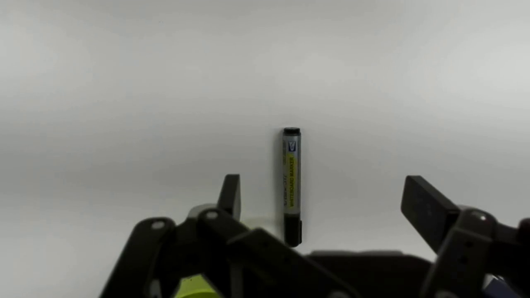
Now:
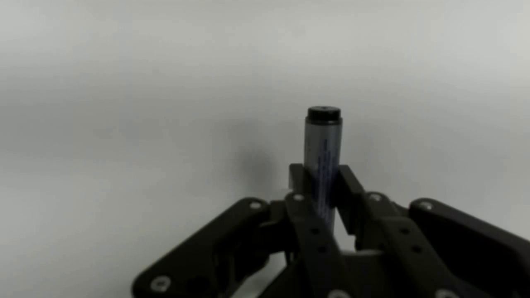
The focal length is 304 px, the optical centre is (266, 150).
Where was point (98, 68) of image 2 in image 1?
[169, 73]
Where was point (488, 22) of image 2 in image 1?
[422, 55]
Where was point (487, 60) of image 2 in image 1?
[421, 80]
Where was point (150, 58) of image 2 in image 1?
[203, 69]
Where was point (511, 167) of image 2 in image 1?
[435, 151]
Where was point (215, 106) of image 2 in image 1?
[243, 101]
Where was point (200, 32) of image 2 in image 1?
[236, 53]
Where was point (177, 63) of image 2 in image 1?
[220, 73]
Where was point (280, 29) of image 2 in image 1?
[288, 53]
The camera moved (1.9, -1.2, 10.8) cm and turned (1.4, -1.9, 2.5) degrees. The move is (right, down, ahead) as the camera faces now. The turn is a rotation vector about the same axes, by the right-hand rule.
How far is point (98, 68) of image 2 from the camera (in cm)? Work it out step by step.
Same point in image 1: (169, 73)
Lens distortion: small
Without the rotation = (169, 73) rotated by (-1.4, 1.9, -2.5) degrees = (177, 86)
Shift in x = 177 − 98 = 79 px
Pixels from centre = 177 − 266 = -89 px
Depth = (focal length × move right − pixels from centre × move ahead) / shift = (304 × 1.9 − (-89) × 10.8) / 79 = (577.6 − (-961.2)) / 79 = 1538.8 / 79 = 19.5 cm
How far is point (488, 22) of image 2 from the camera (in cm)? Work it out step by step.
Same point in image 1: (422, 55)
Lens distortion: small
Without the rotation = (422, 55) rotated by (-1.4, 1.9, -2.5) degrees = (429, 55)
Shift in x = 429 − 488 = -59 px
Pixels from centre = 429 − 266 = 163 px
Depth = (focal length × move right − pixels from centre × move ahead) / shift = (304 × 1.9 − 163 × 10.8) / (-59) = (577.6 − 1760.4) / (-59) = -1182.8 / (-59) = 20.0 cm
